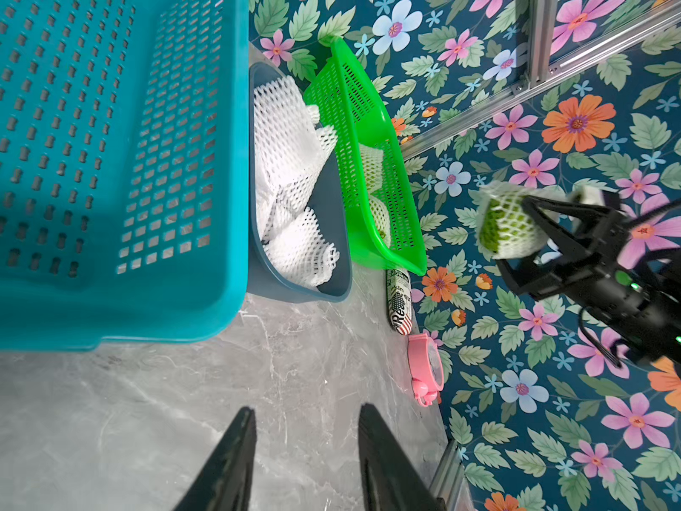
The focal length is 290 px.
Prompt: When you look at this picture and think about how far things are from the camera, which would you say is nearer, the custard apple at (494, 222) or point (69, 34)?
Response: point (69, 34)

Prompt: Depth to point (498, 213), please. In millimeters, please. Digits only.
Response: 371

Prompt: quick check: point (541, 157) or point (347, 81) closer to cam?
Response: point (347, 81)

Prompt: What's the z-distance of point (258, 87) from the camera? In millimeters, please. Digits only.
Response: 305

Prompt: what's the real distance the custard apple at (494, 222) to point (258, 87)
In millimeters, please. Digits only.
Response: 316

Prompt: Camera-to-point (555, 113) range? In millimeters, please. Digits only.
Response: 695

